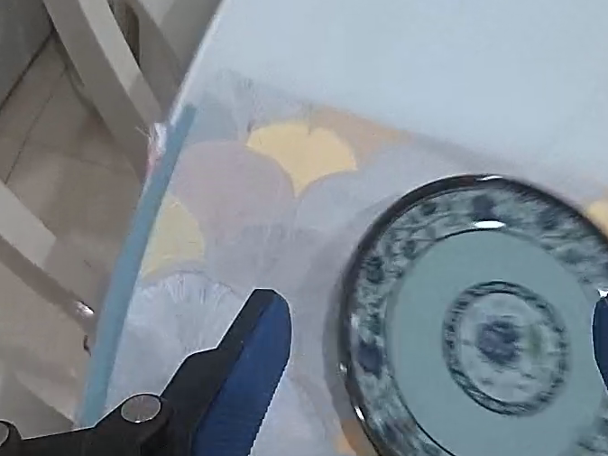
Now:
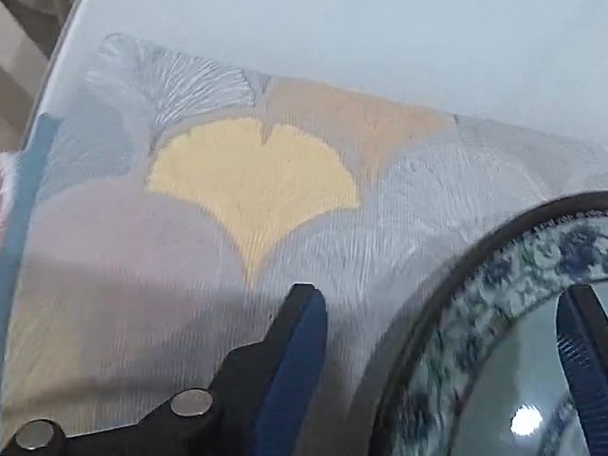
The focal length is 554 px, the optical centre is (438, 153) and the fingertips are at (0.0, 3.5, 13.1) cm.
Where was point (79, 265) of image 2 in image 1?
[204, 179]
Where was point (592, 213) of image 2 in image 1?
[492, 187]
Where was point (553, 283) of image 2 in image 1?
[465, 225]
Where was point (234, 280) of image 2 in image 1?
[287, 199]
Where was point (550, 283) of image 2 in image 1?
[464, 224]
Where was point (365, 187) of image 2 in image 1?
[362, 162]
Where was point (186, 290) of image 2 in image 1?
[261, 200]
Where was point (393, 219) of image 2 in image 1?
[376, 179]
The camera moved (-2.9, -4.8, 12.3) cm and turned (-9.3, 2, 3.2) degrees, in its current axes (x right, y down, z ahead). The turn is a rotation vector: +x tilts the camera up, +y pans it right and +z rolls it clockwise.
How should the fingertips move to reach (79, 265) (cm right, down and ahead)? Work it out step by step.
In image 1: (204, 179)
Lens distortion: too large to triangulate
Estimated depth: about 11.3 cm
Right of the camera: about -8.8 cm
Down from the camera: about 2.7 cm
From the fingertips = (right, down, depth) - fingertips = (-8.8, 2.7, 11.3) - (0.0, 3.5, 13.1) = (-8.8, -0.8, -1.8) cm
Would closing now pinch that exact spot? no
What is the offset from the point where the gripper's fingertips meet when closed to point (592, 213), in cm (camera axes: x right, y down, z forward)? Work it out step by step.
In image 1: (492, 187)
Lens distortion: small
Corrected for the turn = (492, 187) rotated by (9.3, -2, -3.2) degrees = (472, 94)
Disparity in x = 472 - 592 = -120 px
Pixels from centre = 472 - 438 = 34 px
Depth = (focal length * move right - pixels from centre * move ahead) / disparity = (554 * (-2.9) - 34 * 12.3) / (-120) = (-1606.6 - 418.2) / (-120) = -2024.8 / (-120) = 16.9 cm
Right of the camera = (x - centre x) * depth / focal length = (592 - 438) * 16.9 / 554 = 4.7 cm
Down from the camera = (y - centre y) * depth / focal length = (213 - 153) * 16.9 / 554 = 1.8 cm
From the fingertips = (right, down, depth) - fingertips = (4.7, 1.8, 16.9) - (0.0, 3.5, 13.1) = (4.7, -1.7, 3.8) cm
Would closing now pinch that exact spot? no
